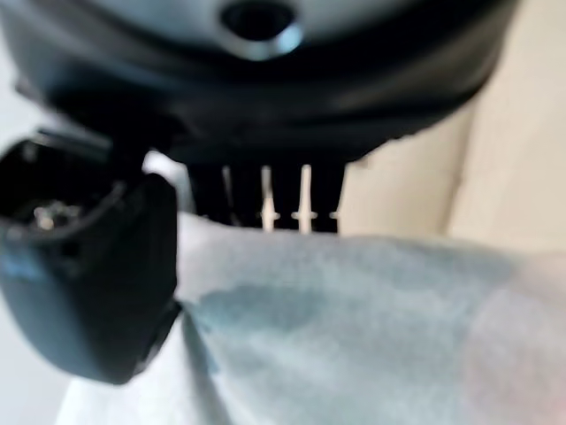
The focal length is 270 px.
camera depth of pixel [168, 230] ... 0.08 m
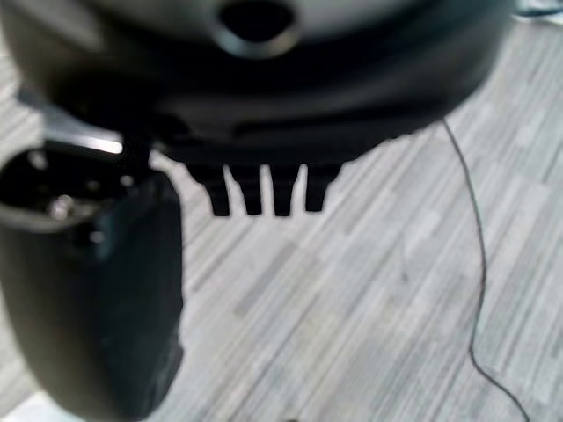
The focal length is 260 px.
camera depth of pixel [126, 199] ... 0.07 m
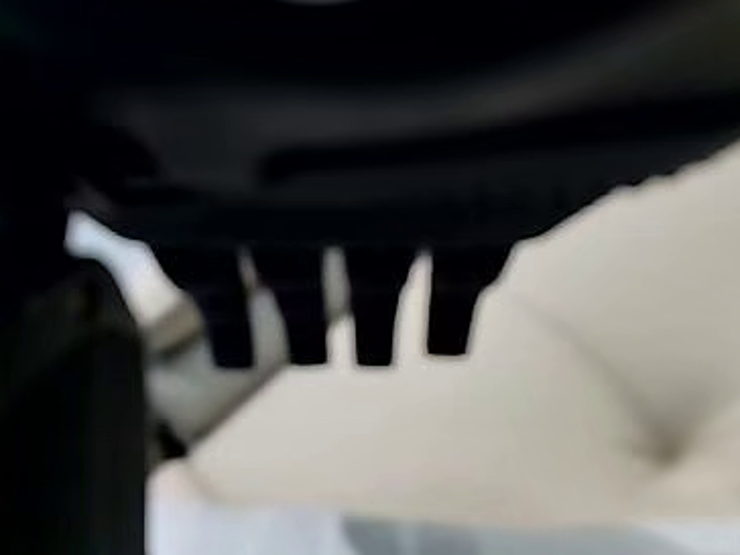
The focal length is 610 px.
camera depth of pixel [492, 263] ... 0.11 m
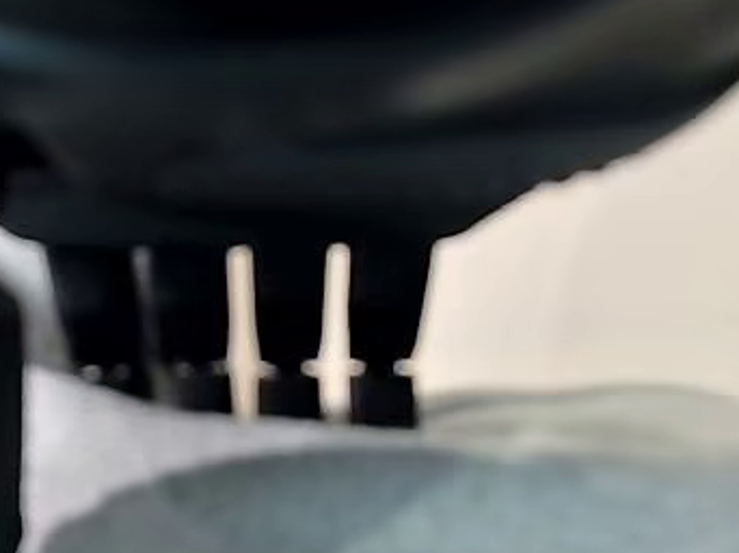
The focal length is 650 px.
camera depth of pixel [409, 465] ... 0.12 m
